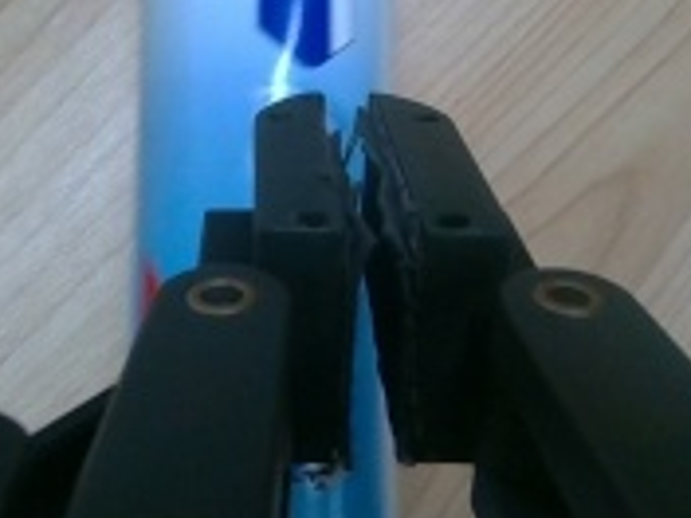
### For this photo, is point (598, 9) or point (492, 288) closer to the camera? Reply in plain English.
It's point (492, 288).

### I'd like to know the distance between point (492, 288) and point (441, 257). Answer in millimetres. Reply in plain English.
Approximately 6 millimeters.

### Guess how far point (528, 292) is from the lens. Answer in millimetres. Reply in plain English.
78 millimeters, roughly.

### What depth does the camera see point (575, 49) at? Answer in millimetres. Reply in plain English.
Roughly 161 millimeters.

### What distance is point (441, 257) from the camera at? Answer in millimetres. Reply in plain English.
82 millimeters, roughly.

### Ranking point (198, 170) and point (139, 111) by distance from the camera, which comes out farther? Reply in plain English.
Point (139, 111) is the more distant one.

